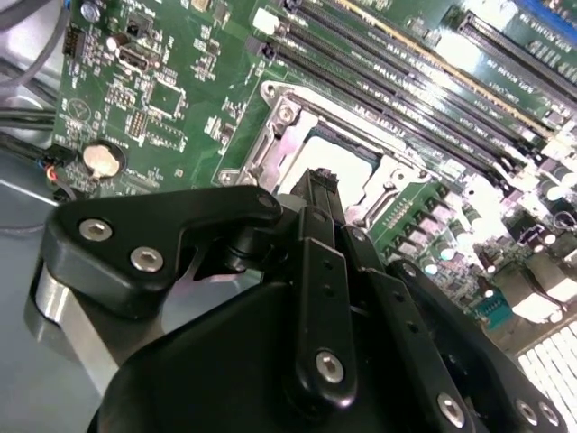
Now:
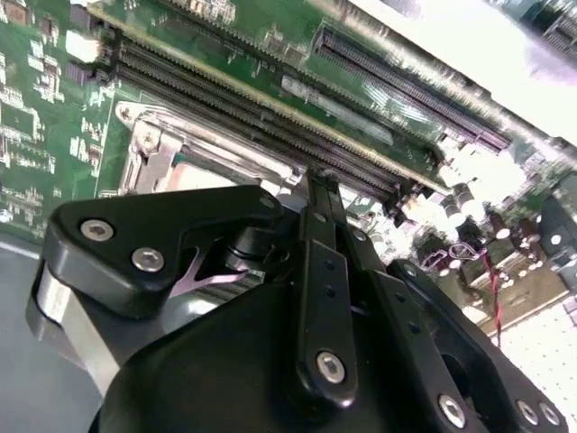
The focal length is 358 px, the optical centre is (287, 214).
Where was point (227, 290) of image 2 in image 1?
hidden
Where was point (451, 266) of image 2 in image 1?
[545, 242]
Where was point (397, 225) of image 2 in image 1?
[506, 196]
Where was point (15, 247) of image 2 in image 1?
hidden
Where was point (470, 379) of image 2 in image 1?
on the gripper
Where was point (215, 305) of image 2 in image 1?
hidden
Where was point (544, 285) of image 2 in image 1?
out of view
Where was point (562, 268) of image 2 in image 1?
out of view
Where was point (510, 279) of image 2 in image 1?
out of view
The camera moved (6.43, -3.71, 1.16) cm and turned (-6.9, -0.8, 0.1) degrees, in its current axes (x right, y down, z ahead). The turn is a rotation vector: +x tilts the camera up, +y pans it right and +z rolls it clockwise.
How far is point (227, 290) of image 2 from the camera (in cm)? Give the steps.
Same point in image 1: hidden, so can't triangulate
Depth ≈ 23.6 cm
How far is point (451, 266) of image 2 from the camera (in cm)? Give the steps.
Same point in image 1: (545, 242)
Lens distortion: small
Corrected for the turn = (545, 242) rotated by (6.9, 0.8, -0.1) degrees = (552, 198)
Shift in x = 552 - 451 = 101 px
Pixels from centre = 552 - 287 = 265 px
Depth = (focal length * move right - pixels from centre * move ahead) / shift = (358 * 6.43 - 265 * 1.16) / 101 = (2301.94 - 307.4) / 101 = 1994.54 / 101 = 19.7 cm
